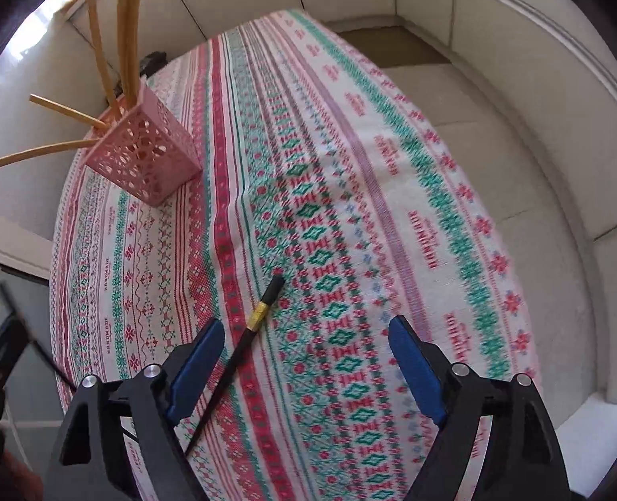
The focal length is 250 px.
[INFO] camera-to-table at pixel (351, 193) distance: 16.8 centimetres.
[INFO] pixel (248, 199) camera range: 18.2 centimetres.
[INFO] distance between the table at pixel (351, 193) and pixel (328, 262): 5.2 centimetres.
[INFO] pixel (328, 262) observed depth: 15.8 centimetres.
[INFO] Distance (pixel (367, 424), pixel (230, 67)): 43.3 centimetres.
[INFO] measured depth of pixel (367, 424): 12.0 centimetres.
